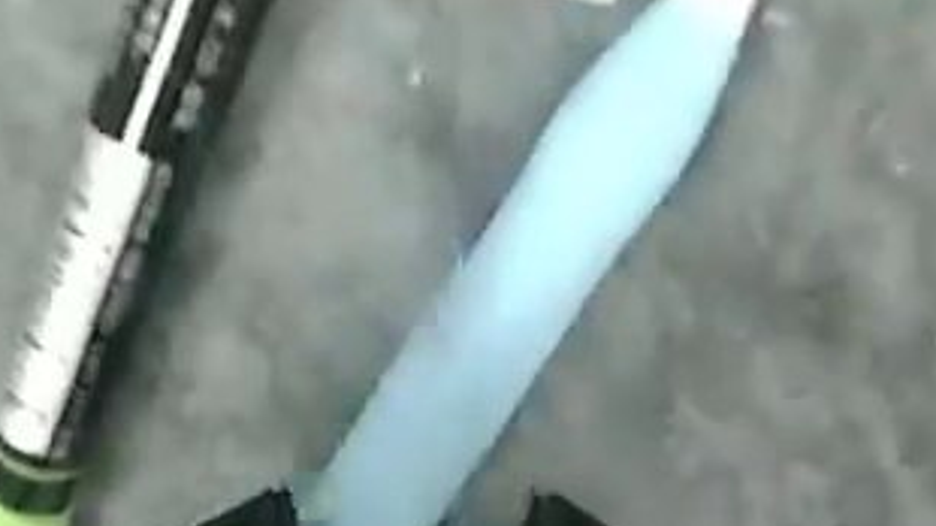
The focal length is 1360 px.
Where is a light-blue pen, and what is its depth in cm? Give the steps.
Location: (517, 252)
Edges: (457, 272), (556, 340)
Apparent size = √((556 - 457)² + (340 - 272)²) = 120 px
Actual size ≈ 1.1 cm
Depth = focal length · actual size / apparent size = 1360 · 1.1 / 120 = 12.5 cm
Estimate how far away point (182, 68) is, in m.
0.111
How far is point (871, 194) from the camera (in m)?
0.119
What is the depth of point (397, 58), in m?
0.116
